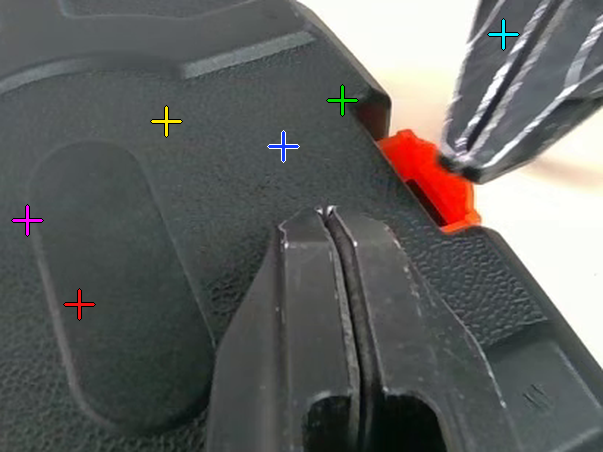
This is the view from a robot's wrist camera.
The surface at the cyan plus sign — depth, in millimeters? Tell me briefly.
It's 93 mm away.

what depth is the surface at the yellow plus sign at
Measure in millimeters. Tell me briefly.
Estimated at 117 mm.

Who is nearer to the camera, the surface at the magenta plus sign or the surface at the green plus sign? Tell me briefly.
Pretty sure it's the surface at the magenta plus sign.

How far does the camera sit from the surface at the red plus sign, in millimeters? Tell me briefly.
Roughly 94 mm.

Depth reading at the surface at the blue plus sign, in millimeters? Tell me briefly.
The depth is 116 mm.

